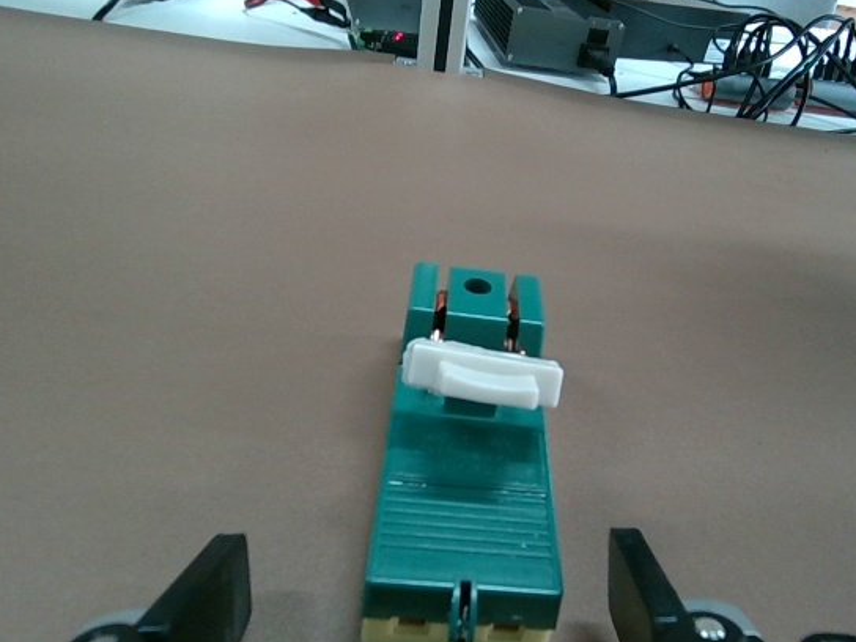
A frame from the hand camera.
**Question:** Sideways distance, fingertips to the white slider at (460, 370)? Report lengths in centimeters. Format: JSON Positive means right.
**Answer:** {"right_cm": 0.8}

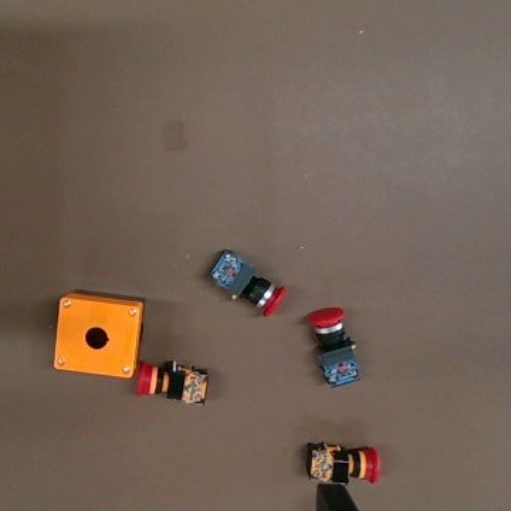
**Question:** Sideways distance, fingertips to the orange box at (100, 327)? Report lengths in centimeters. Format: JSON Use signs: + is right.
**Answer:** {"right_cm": -7.9}

